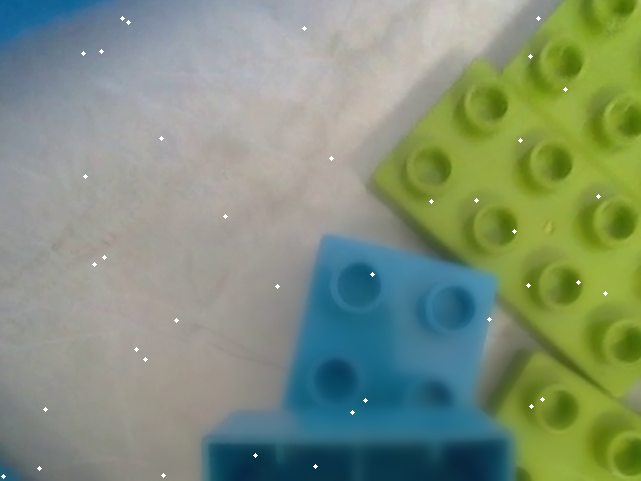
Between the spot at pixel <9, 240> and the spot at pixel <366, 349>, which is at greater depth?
The spot at pixel <9, 240>.

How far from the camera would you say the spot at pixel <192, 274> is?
About 13.3 cm.

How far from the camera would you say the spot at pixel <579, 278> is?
About 12.2 cm.

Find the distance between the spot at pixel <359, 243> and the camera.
About 11.5 cm.

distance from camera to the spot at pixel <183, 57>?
About 13.8 cm.

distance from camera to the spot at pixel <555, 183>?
About 12.4 cm.

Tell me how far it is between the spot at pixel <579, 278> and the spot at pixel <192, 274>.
About 7.3 cm.

